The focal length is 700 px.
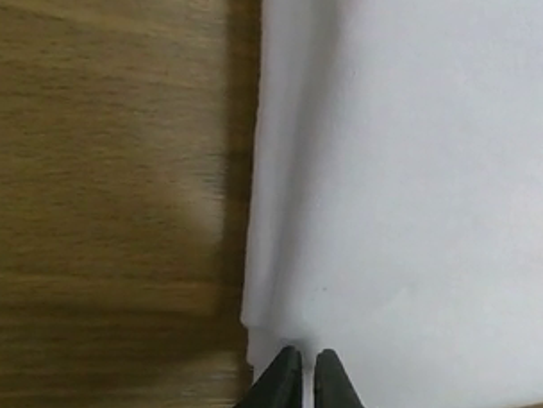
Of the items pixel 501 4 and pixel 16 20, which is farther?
pixel 501 4

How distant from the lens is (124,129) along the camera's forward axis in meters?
0.137

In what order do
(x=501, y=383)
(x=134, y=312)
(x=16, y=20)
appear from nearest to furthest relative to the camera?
(x=16, y=20) → (x=134, y=312) → (x=501, y=383)

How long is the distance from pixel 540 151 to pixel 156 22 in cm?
9.0

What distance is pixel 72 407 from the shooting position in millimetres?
147

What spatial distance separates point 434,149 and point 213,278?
5.5 centimetres

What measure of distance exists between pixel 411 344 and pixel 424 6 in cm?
7.6

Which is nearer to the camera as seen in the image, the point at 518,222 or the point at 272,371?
the point at 272,371

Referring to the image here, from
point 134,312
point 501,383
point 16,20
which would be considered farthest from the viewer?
point 501,383

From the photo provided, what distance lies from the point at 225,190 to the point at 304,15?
38 millimetres

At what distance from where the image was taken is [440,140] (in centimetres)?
15.2

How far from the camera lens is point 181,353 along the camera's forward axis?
0.153 meters

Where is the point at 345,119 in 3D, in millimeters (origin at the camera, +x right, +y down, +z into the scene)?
(15, -17, 143)

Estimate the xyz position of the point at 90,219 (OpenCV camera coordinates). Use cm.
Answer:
(-3.5, 0.3, 13.9)

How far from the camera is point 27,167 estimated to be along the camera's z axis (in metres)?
0.133

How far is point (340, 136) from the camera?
0.471ft

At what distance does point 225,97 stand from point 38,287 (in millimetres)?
52

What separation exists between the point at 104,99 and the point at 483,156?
0.082m

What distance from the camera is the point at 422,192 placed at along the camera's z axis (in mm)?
153

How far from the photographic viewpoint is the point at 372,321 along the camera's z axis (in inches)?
6.25

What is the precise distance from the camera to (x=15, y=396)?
142 mm

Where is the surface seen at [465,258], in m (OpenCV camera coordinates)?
(0.046, 0.013, 0.162)

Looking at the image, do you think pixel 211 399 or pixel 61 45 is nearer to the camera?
pixel 61 45
